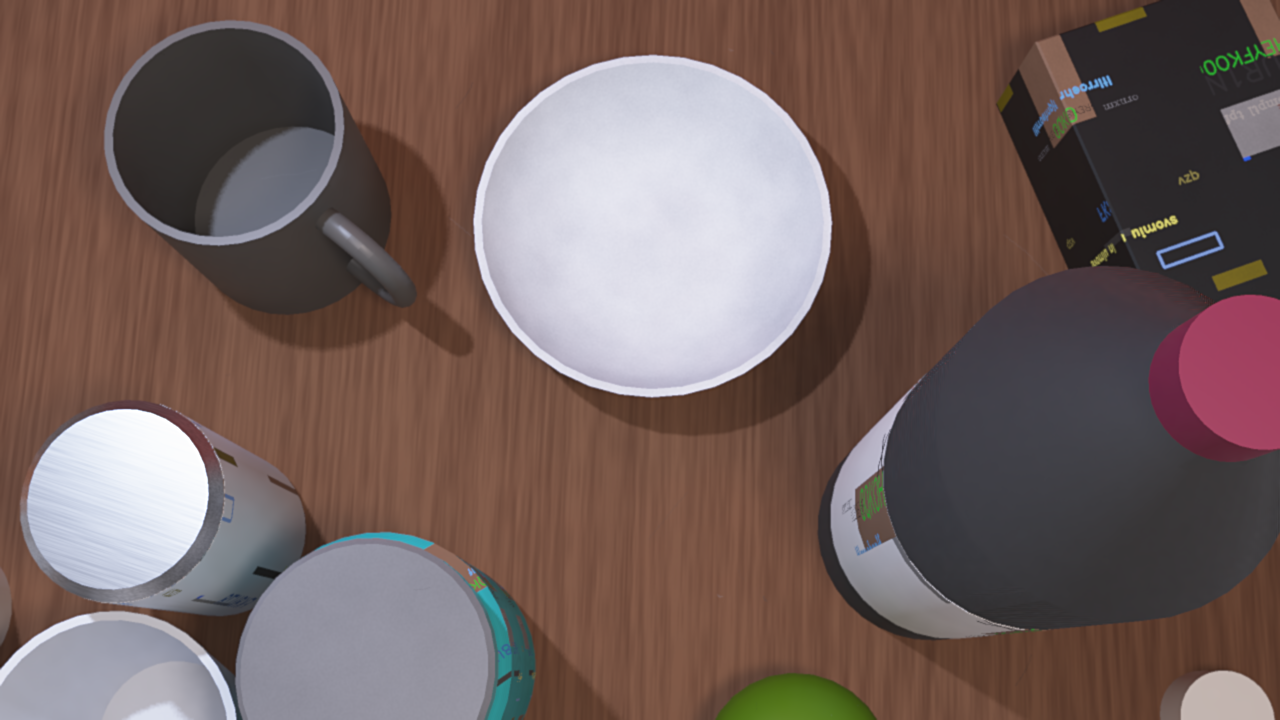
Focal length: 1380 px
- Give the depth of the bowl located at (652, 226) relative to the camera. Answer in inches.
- I'd estimate 23 inches.
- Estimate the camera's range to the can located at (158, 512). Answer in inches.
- Roughly 18 inches from the viewpoint.
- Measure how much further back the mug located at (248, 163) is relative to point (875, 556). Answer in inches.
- Roughly 6 inches.
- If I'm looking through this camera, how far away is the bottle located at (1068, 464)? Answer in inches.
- Close to 12 inches.
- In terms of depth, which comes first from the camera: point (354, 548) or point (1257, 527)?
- Point (1257, 527).
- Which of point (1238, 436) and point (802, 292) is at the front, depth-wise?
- Point (1238, 436), by the look of it.
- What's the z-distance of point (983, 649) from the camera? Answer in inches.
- Maybe 22 inches.
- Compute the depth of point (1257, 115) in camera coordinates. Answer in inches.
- Maybe 21 inches.
